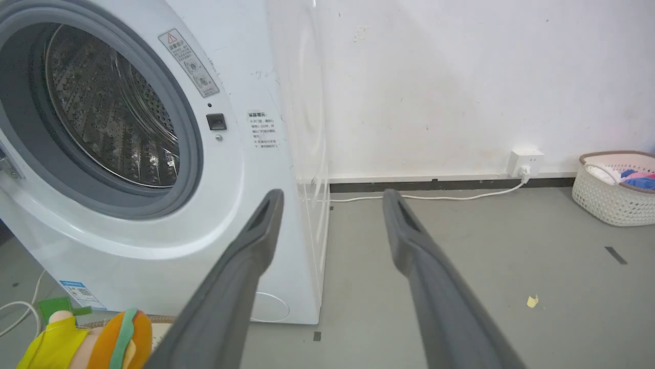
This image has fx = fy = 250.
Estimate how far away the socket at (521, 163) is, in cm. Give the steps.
Actual span ≈ 10.9 cm
Edge pixels: (508, 163), (542, 163)
Span in the image = 542 - 508 = 34 px
Depth = focal length * actual span / span in the image = 250 * 10.9 / 34 = 80.1 cm
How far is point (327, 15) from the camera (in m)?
0.69
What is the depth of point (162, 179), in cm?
56.3
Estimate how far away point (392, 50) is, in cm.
72.0
